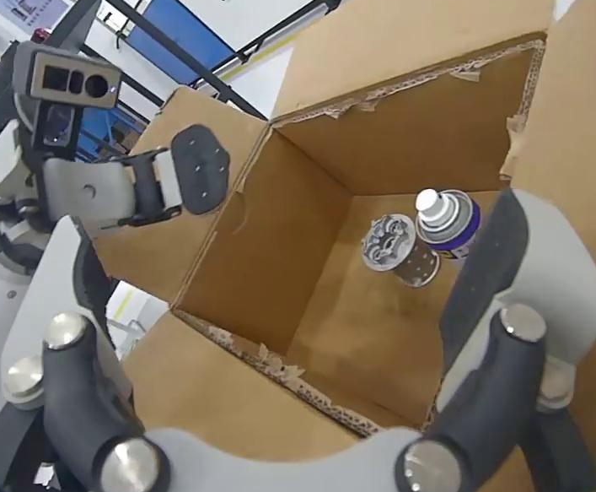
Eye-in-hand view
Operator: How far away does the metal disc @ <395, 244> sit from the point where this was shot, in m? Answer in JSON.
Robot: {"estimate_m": 0.365}
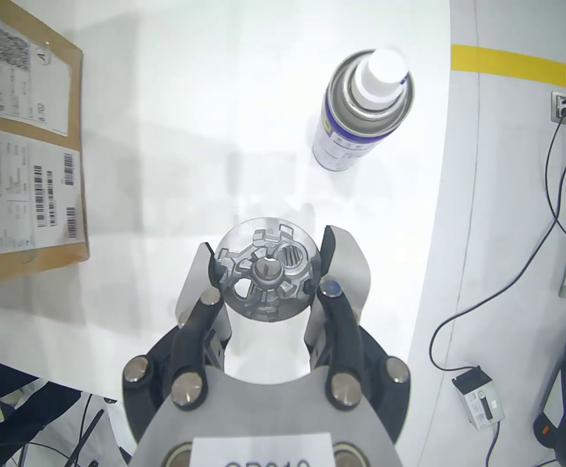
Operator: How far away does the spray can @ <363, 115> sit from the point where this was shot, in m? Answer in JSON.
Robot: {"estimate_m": 0.102}
